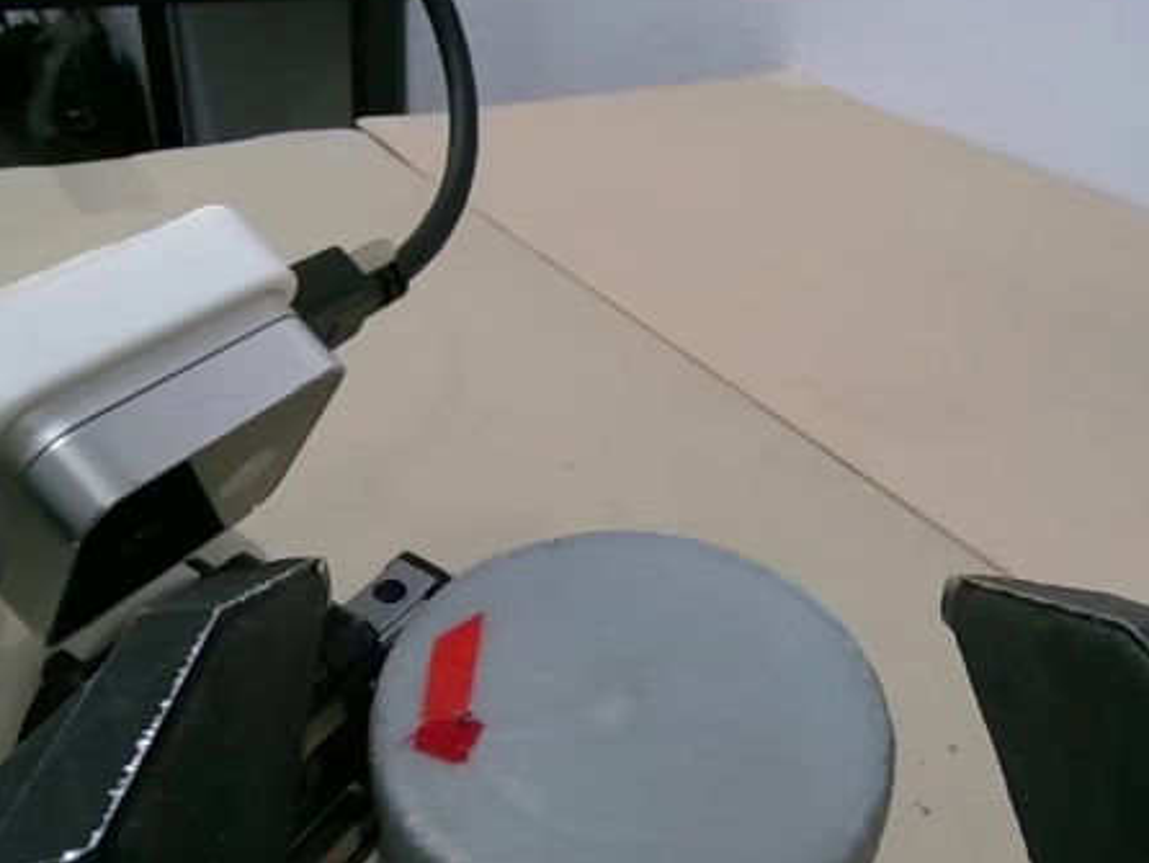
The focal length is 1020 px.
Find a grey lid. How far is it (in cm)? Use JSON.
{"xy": [645, 817], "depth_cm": 8.4}
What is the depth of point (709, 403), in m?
0.400
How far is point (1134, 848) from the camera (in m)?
0.073
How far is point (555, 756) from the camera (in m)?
0.087
